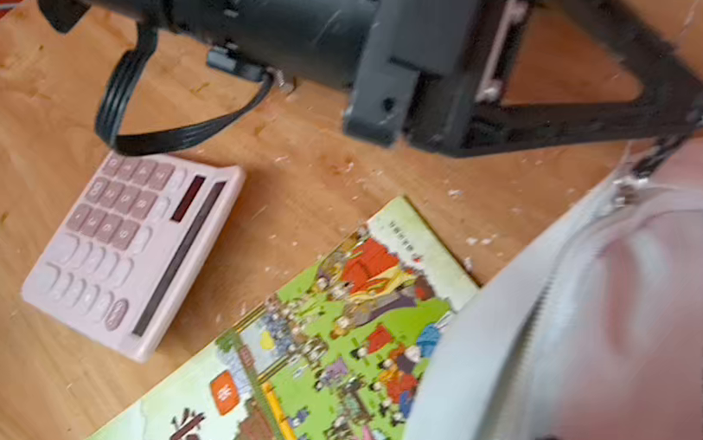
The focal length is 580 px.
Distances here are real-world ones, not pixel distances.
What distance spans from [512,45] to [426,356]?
199mm

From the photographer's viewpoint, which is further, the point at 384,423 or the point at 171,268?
the point at 171,268

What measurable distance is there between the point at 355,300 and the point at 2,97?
387 mm

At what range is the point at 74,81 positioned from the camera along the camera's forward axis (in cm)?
49.9

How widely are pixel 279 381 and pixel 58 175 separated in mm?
253

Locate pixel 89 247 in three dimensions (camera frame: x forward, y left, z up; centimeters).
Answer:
(39.5, 17.5, -1.4)

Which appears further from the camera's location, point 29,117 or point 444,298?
point 29,117

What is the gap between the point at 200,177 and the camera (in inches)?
15.25

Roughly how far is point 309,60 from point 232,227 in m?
0.254

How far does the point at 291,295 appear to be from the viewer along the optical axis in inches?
14.19

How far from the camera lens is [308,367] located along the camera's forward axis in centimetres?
33.7

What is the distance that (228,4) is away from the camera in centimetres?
15.1

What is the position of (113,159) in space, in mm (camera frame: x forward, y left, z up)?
(427, 175, 44)

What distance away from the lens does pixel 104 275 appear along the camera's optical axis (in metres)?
0.378

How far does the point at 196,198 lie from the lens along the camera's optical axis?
0.378 metres

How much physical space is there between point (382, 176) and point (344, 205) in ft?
0.102

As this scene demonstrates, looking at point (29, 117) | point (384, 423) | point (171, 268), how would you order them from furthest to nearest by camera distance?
point (29, 117) → point (171, 268) → point (384, 423)

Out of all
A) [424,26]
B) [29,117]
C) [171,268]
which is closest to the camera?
[424,26]

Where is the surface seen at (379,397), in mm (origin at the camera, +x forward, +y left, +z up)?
(319, -14, -84)

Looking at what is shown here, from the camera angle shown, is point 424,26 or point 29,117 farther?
point 29,117

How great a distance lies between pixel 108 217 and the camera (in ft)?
1.312

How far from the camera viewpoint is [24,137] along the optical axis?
48.4cm

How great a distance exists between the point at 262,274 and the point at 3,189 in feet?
0.799
